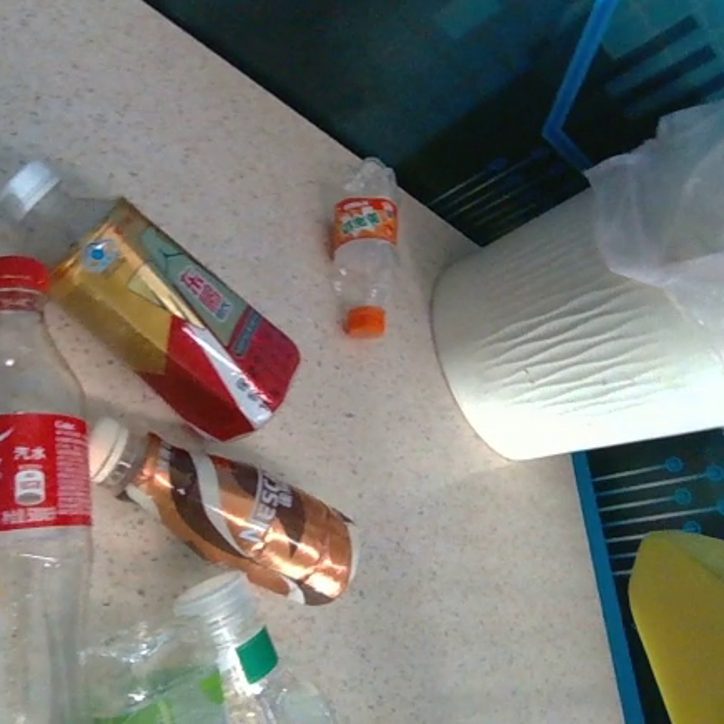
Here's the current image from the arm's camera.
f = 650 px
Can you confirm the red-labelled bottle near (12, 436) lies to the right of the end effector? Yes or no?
no
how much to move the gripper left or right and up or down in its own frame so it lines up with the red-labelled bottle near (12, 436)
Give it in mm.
118 mm to the left; 82 mm down
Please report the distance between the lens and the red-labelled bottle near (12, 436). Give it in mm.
254 mm
